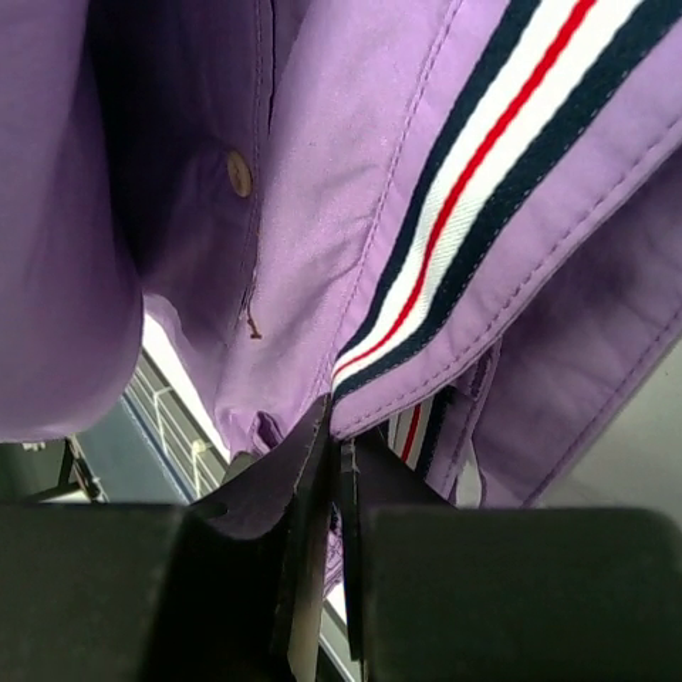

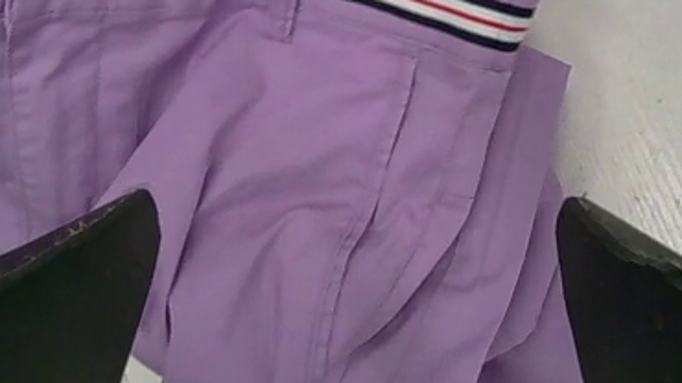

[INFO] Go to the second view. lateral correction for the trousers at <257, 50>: left
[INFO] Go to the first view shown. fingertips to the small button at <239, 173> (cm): 7.7
